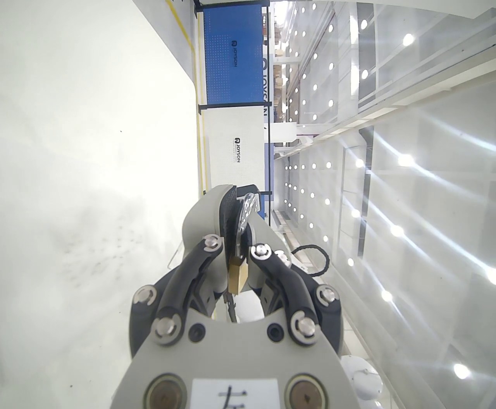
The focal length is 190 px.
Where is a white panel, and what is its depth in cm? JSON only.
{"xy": [233, 127], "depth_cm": 273.3}
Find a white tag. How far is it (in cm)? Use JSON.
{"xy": [234, 393], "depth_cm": 4.6}
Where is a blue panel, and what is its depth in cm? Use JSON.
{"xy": [233, 77], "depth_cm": 256.7}
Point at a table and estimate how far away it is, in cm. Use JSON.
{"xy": [77, 115], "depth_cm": 19.3}
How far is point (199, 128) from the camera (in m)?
2.780
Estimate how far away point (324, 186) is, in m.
5.909
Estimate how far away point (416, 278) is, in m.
3.313
